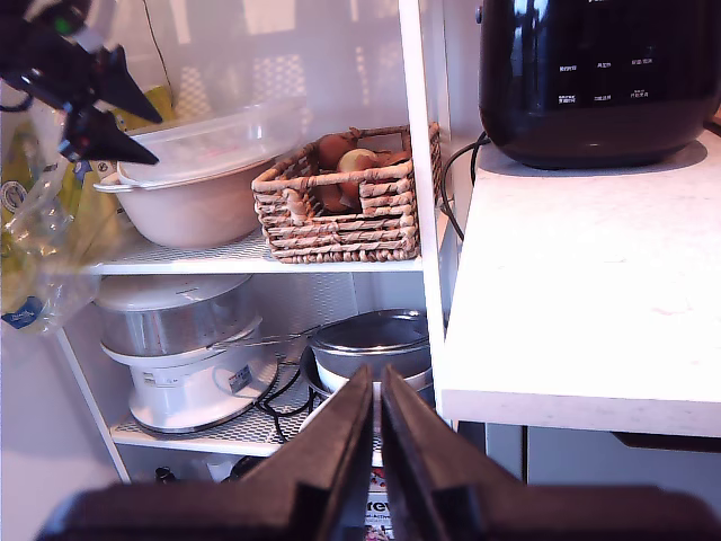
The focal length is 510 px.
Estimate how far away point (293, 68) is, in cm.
85.9
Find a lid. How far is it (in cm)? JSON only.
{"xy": [124, 293], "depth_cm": 78.6}
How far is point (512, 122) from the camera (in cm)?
53.7
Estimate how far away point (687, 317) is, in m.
0.267
